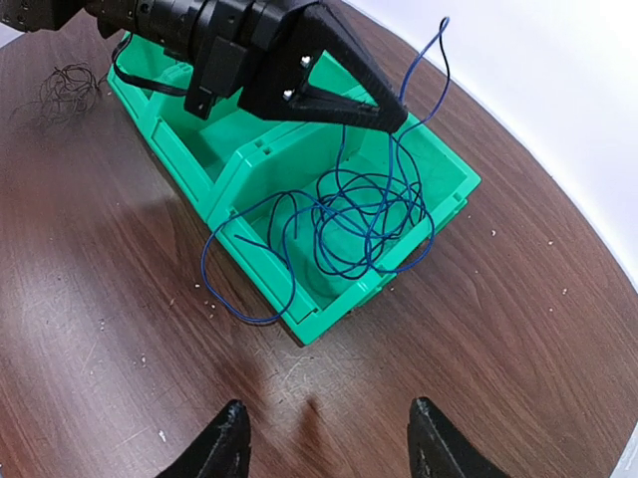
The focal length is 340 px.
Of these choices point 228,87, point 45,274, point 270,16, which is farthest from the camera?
point 45,274

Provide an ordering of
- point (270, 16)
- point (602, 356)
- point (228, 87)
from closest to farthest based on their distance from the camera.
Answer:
point (270, 16)
point (228, 87)
point (602, 356)

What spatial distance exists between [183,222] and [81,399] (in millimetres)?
179

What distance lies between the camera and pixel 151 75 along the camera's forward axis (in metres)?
0.338

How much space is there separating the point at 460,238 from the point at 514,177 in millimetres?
135

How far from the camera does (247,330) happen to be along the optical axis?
25.1cm

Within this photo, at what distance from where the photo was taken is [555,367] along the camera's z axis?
0.269m

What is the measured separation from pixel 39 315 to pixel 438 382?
35.3 centimetres

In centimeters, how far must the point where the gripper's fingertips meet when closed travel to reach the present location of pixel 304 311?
13.2

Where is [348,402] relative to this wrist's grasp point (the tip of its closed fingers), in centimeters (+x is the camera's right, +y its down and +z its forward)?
(1.7, 7.3, 14.6)

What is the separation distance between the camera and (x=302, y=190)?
1.008 ft

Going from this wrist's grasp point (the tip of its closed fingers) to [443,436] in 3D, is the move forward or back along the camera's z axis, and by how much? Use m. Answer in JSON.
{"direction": "back", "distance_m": 0.024}

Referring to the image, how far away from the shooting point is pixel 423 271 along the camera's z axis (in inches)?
11.59

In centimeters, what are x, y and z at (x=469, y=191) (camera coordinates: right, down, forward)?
(11.1, -3.4, 24.1)

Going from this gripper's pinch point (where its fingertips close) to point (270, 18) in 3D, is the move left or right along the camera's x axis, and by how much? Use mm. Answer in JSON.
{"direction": "left", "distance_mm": 23}

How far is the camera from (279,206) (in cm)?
29.7

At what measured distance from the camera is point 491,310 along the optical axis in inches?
11.31

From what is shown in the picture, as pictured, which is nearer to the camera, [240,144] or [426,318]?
[426,318]

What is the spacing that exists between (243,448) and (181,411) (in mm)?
166

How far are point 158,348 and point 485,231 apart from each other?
324mm

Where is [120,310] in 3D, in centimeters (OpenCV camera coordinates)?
(-16.7, 6.0, 23.9)

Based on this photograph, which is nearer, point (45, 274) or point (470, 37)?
point (45, 274)

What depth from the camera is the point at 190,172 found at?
25.6cm

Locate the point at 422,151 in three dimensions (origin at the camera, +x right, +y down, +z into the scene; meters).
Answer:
(0.082, -0.071, 0.270)

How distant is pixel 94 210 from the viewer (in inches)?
10.68

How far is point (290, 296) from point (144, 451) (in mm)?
170

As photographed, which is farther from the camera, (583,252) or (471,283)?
(583,252)
